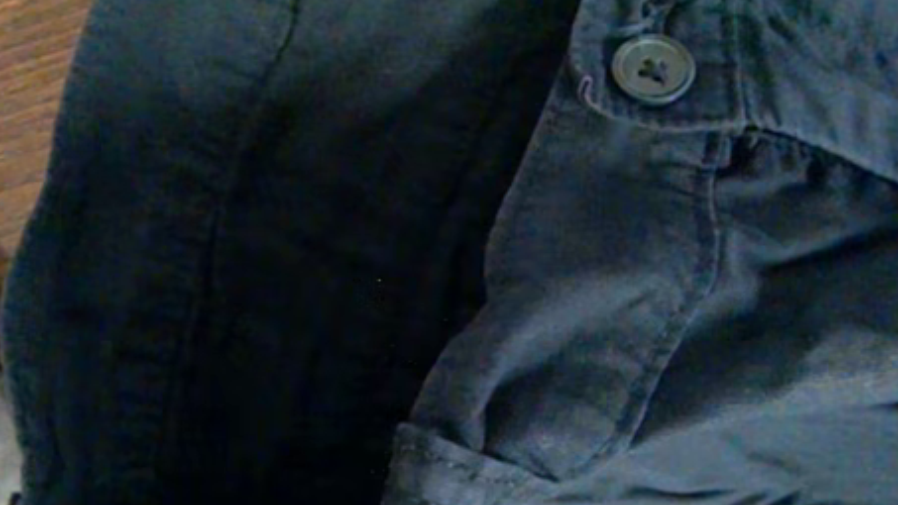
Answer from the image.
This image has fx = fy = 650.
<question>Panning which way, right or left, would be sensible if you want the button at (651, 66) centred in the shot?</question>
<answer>right</answer>
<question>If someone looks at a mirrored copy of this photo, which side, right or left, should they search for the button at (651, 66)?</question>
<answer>left</answer>
